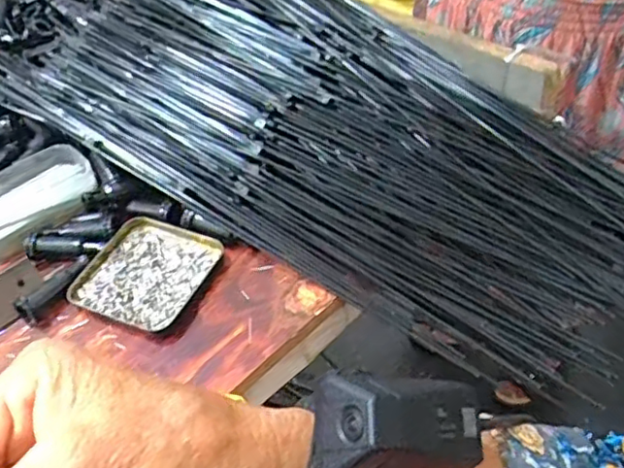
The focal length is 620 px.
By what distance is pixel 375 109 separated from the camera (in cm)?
52.5

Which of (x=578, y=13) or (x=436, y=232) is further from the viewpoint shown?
(x=578, y=13)

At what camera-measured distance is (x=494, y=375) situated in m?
0.443

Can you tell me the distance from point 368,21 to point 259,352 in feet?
1.043

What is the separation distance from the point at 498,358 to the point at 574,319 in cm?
6.1

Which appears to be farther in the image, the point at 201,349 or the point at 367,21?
the point at 367,21

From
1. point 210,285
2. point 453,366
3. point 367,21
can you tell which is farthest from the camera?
point 367,21

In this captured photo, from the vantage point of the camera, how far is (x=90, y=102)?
564mm

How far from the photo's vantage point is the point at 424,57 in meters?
0.546

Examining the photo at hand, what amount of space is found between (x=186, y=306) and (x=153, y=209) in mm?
102

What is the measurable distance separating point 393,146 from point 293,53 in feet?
0.412

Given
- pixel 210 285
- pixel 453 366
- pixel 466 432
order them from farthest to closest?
1. pixel 210 285
2. pixel 453 366
3. pixel 466 432

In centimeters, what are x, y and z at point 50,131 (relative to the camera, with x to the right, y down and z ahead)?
(-24.6, -9.7, 59.0)

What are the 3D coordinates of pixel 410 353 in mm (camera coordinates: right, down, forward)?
(74, 90, 465)

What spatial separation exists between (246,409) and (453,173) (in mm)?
314

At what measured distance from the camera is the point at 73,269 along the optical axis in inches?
19.73

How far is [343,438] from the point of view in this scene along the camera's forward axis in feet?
0.652

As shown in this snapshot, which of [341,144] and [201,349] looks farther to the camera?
[341,144]

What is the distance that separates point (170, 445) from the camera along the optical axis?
20.2 centimetres

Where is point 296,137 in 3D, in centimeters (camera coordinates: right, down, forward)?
(-1.3, -8.1, 52.5)

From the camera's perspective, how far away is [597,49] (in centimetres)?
62.5

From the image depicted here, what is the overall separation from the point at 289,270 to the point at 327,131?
0.402ft

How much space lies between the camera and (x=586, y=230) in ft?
1.501
